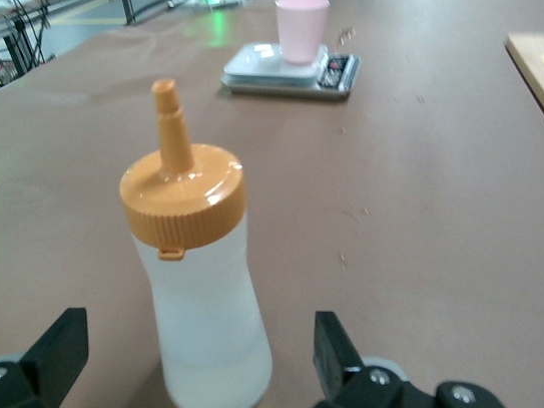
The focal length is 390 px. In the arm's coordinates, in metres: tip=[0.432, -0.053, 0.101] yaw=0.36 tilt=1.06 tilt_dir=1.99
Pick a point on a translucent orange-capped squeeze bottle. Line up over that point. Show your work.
Translucent orange-capped squeeze bottle: pixel (183, 190)
Where the gripper would land: (227, 405)
Offset right in the image ≈ -0.001 m
Offset up in the image ≈ 0.021 m
Image right, in the arm's axes = (cos(yaw), sin(yaw)) = (cos(0.36), sin(0.36)) = (0.936, 0.352)
Image up, in the arm's axes = (-sin(yaw), cos(yaw)) = (-0.352, 0.936)
Move = offset right · image right + offset up · image up = -0.001 · (0.936, 0.352) + 0.021 · (-0.352, 0.936) = (-0.008, 0.019) m
New position = tip + move = (0.432, -0.053) + (-0.008, 0.019) = (0.424, -0.034) m
Distance to move = √((-0.008)² + 0.019²) = 0.021 m
Lined up to begin with (within 0.02 m)? 0.021 ≥ 0.02, so no
